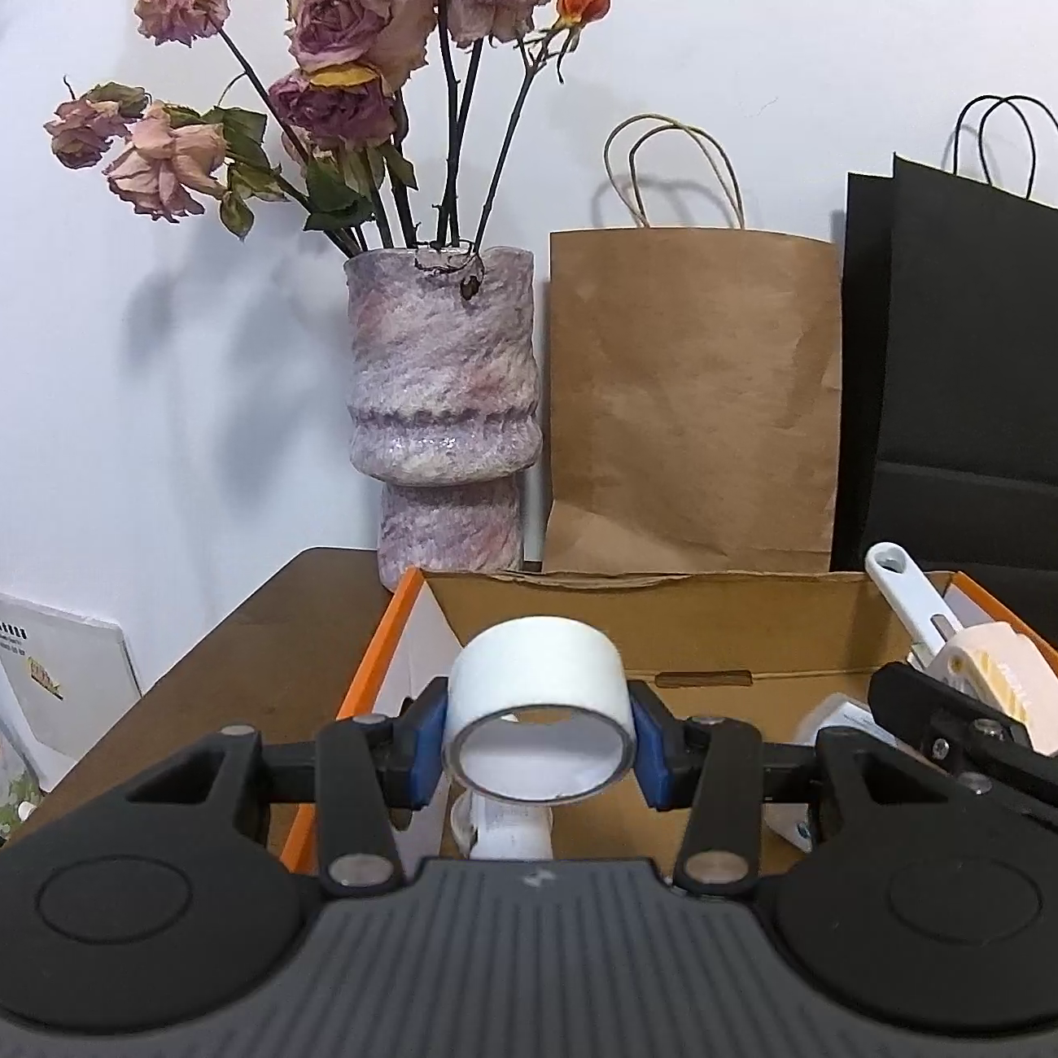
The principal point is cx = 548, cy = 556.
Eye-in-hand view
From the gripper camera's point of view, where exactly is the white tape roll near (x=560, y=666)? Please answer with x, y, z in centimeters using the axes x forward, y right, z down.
(12.4, 0.4, 2.5)
